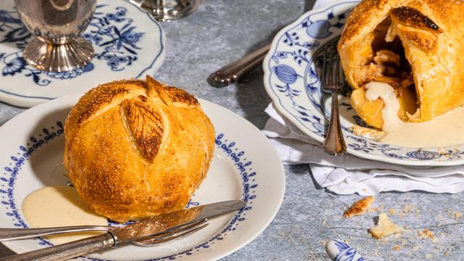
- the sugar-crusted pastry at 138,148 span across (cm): 9.6
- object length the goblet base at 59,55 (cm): 5.8
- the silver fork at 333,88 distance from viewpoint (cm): 83.4
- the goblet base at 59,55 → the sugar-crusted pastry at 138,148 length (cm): 24.9
